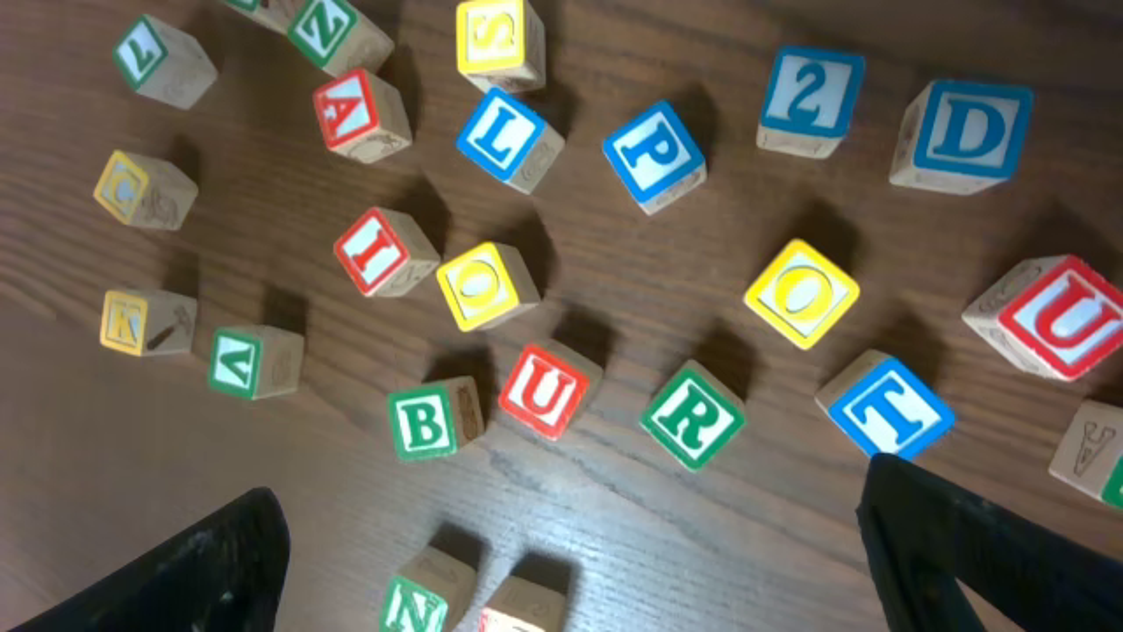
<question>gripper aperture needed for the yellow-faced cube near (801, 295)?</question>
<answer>The width across the yellow-faced cube near (801, 295) works out to 3.0 cm.</answer>
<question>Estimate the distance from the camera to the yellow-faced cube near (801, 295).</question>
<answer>From where the picture was taken, the yellow-faced cube near (801, 295) is about 20.3 cm away.</answer>
